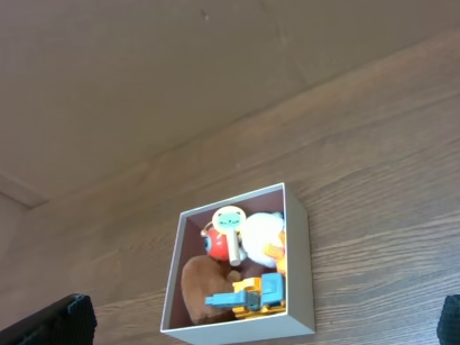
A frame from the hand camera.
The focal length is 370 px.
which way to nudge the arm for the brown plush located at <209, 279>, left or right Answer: left
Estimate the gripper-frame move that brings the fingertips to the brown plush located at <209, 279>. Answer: 76 mm left; 266 mm down; 339 mm forward
